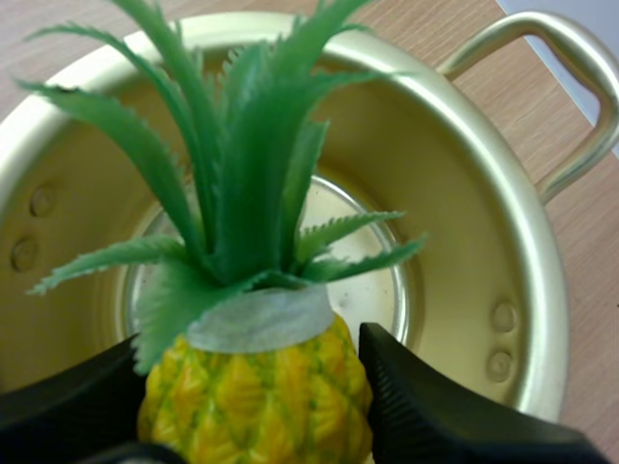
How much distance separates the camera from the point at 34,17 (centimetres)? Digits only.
17.2
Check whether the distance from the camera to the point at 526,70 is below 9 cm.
no
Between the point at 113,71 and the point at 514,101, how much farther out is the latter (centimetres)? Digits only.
9.6
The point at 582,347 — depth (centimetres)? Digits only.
18.0
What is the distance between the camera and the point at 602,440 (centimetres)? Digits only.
17.3
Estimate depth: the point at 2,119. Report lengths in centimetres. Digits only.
16.3
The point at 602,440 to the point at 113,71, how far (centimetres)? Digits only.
24.8
